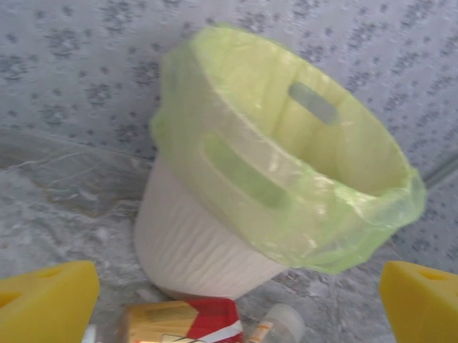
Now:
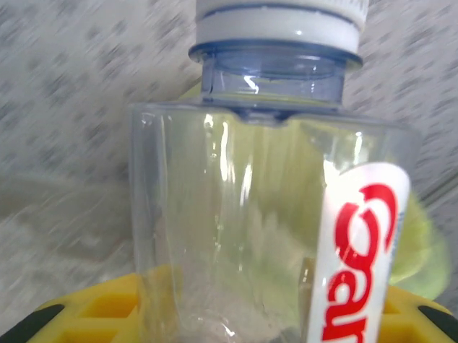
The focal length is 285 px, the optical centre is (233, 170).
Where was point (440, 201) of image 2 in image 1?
[435, 187]
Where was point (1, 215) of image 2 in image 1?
[3, 165]
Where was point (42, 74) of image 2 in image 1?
[48, 26]
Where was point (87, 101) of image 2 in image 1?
[91, 57]
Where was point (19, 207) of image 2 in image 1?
[21, 160]
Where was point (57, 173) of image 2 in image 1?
[58, 133]
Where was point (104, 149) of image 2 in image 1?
[105, 111]
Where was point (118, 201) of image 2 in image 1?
[118, 164]
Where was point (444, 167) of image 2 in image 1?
[440, 151]
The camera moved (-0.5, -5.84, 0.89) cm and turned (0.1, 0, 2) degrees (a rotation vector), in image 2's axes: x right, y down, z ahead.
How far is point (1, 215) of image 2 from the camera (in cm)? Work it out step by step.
Same point in image 1: (3, 165)
Lens distortion: small
Without the rotation = (3, 165) rotated by (-0.1, 0, -2) degrees = (3, 174)
Shift in y = 174 − 215 = -41 px
Pixels from centre = 174 − 170 = 4 px
Depth = (focal length × move down − pixels from centre × move ahead) ÷ shift = (285 × (-5.84) − 4 × 0.89) ÷ (-41) = (-1664.4 − 3.56) ÷ (-41) = -1667.96 ÷ (-41) = 40.7 cm
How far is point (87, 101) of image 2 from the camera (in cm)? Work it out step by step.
Same point in image 1: (91, 57)
Lens distortion: small
Without the rotation = (91, 57) rotated by (-0.1, 0, -2) degrees = (87, 63)
Shift in y = 63 − 101 = -38 px
Pixels from centre = 63 − 170 = -107 px
Depth = (focal length × move down − pixels from centre × move ahead) ÷ shift = (285 × (-5.84) − (-107) × 0.89) ÷ (-38) = (-1664.4 − (-95.23)) ÷ (-38) = -1569.17 ÷ (-38) = 41.3 cm
